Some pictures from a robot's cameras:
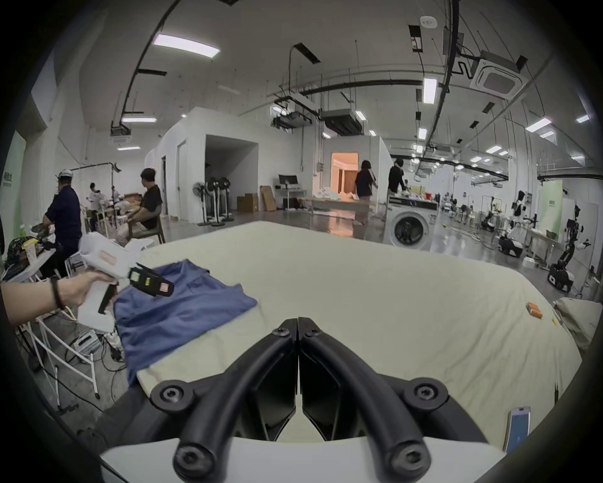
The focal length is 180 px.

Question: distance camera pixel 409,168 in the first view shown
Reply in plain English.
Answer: Its depth is about 7117 millimeters.

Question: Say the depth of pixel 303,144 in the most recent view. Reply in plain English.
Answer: About 6637 millimeters.

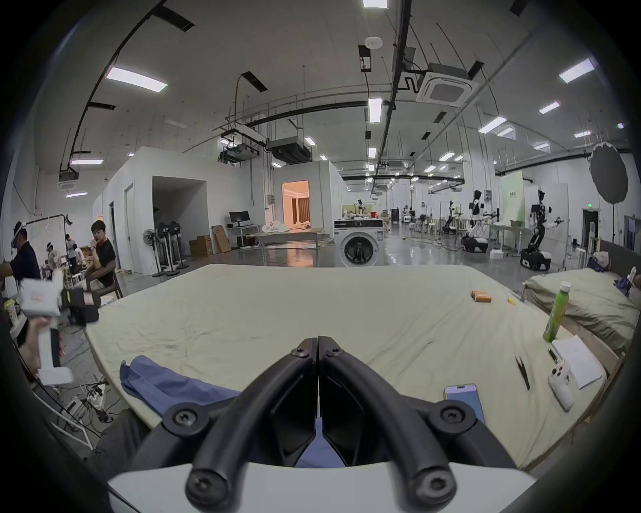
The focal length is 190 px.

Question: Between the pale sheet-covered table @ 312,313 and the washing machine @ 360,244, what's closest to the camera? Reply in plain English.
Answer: The closer one is the pale sheet-covered table.

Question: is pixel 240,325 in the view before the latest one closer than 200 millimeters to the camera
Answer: No.

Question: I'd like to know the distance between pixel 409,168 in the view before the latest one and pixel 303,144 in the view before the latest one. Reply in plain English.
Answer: About 5094 millimeters apart.

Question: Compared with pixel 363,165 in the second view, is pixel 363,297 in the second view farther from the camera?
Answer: No.

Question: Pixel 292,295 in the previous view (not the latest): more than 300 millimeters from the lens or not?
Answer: Yes.

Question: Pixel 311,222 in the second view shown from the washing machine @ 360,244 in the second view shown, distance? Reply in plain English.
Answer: Roughly 5331 millimeters in a straight line.

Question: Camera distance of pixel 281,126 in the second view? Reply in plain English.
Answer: The depth is 6910 millimeters.

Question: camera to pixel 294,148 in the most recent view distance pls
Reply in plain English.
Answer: Close to 5663 millimeters.

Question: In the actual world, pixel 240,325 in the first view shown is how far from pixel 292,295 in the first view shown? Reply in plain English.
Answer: Roughly 184 millimeters in a straight line.

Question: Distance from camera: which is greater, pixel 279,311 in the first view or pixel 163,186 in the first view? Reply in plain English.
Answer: Pixel 163,186 in the first view, it's more distant.

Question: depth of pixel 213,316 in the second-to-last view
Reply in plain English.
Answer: 392 millimeters, roughly.

